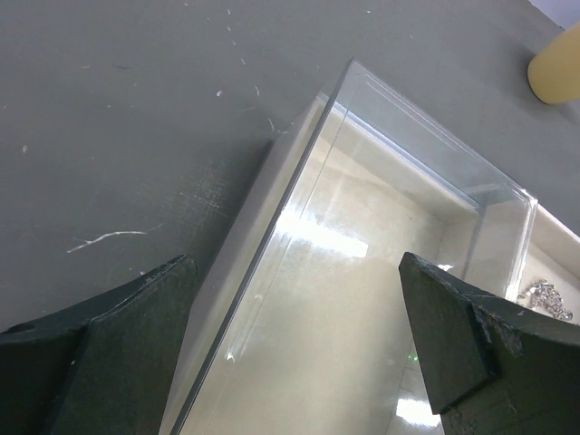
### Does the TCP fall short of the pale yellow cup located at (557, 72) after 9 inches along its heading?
yes

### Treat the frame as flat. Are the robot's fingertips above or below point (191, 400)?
above

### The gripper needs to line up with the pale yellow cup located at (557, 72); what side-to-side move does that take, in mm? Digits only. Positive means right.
279

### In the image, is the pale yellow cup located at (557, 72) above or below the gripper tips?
above

